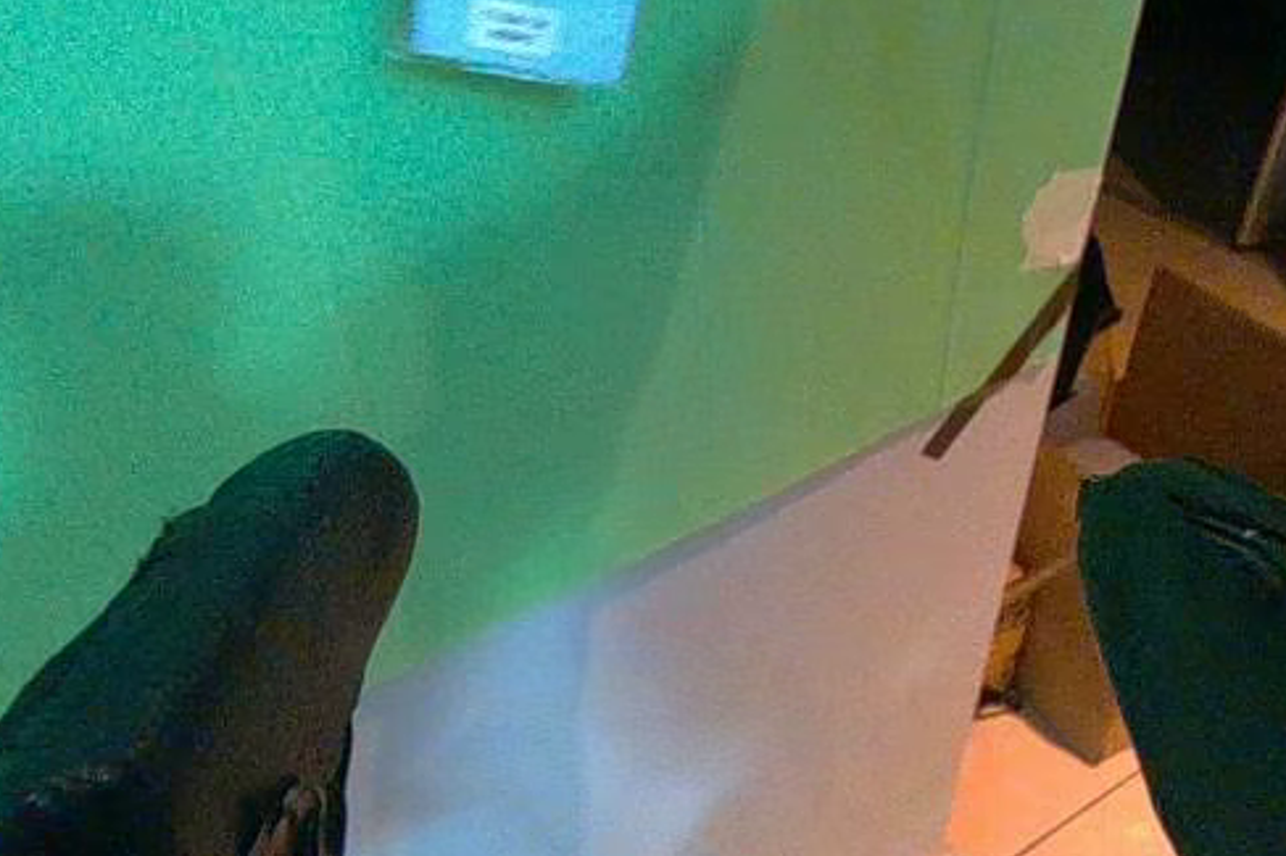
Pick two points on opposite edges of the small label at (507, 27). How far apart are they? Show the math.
Real span ≈ 2.2 cm
Endpoints: (467, 19), (557, 37)
Span in pixels = √((557 - 467)² + (37 - 19)²) = 92 px
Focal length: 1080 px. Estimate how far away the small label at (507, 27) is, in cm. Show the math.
Depth = focal length × real span / span in pixels = 1080 × 2.2 / 92 = 25.8 cm
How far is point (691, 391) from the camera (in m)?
0.365
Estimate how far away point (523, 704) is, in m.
0.412
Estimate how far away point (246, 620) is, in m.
0.069
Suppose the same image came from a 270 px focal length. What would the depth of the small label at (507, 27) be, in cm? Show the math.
Depth = focal length × real span / span in pixels = 270 × 2.2 / 92 = 6.5 cm
